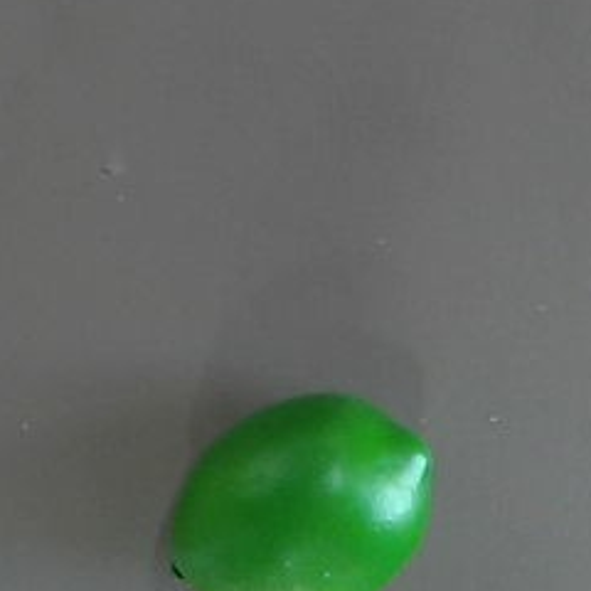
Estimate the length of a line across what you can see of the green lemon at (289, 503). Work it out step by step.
True size: about 5.5 cm
Edges: (208, 449), (394, 573)
Size in the image = sqrt((394 - 208)^2 + (573 - 449)^2) = 224 px
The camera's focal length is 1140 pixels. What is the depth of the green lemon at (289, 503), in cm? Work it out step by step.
Depth = focal length * true size / size in the image = 1140 * 5.5 / 224 = 28.0 cm
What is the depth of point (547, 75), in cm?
30.7
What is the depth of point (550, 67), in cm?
30.7
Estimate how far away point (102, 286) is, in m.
0.326
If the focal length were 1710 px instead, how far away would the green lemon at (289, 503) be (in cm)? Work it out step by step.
Depth = focal length * true size / size in the image = 1710 * 5.5 / 224 = 42.0 cm
